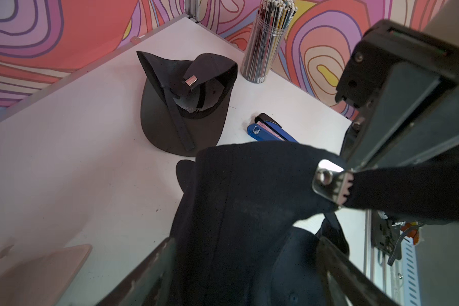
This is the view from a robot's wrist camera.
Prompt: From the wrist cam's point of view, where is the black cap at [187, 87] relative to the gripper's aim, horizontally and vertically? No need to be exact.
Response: 11 centimetres left / 4 centimetres up.

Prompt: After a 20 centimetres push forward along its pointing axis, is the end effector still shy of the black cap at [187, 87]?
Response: Yes.

